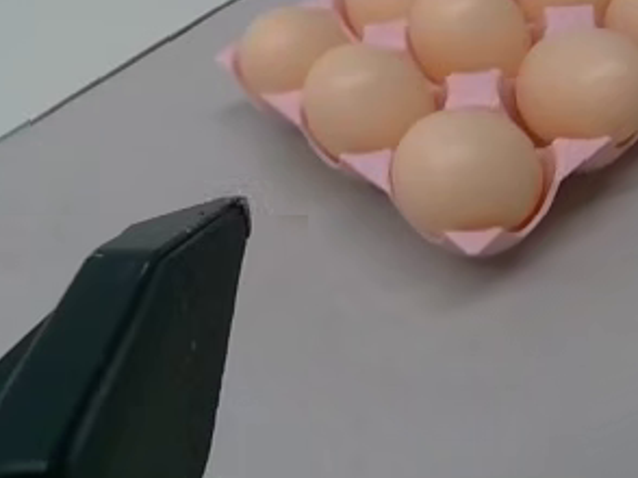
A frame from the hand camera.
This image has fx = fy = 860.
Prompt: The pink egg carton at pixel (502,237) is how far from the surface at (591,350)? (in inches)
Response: 1.5

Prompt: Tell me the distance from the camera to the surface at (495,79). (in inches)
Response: 10.3

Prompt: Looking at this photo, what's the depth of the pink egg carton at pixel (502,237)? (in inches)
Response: 9.1

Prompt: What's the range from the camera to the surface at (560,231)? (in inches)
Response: 10.1

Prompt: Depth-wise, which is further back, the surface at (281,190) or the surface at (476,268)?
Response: surface at (281,190)

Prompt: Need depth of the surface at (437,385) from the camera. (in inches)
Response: 8.8

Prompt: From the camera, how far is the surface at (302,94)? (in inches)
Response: 10.4

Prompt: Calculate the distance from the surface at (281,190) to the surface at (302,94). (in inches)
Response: 1.6

